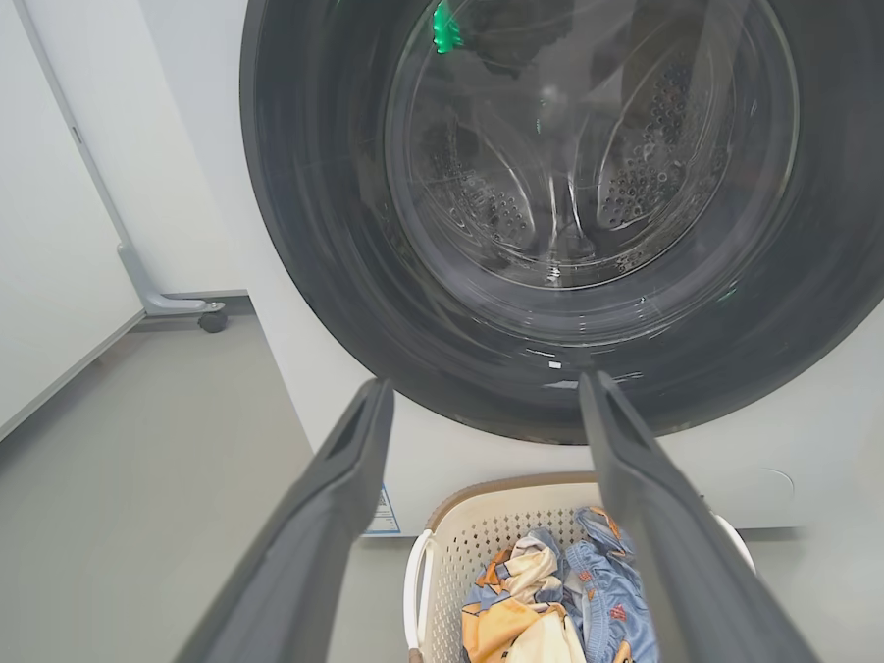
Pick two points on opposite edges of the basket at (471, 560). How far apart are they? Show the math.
Real size ≈ 21.0 cm
Edges: (405, 630), (556, 473)
Apparent size = √((556 − 405)² + (630 − 473)²) = 218 px
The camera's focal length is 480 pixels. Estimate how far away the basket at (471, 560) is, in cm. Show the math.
Distance from the camera = focal length × real size / apparent size = 480 × 21.0 / 218 = 46.2 cm
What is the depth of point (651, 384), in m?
0.402
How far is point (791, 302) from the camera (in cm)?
35.7
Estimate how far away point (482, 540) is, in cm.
51.2
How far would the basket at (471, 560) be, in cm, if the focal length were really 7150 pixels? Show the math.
Distance from the camera = focal length × real size / apparent size = 7150 × 21.0 / 218 = 688.8 cm
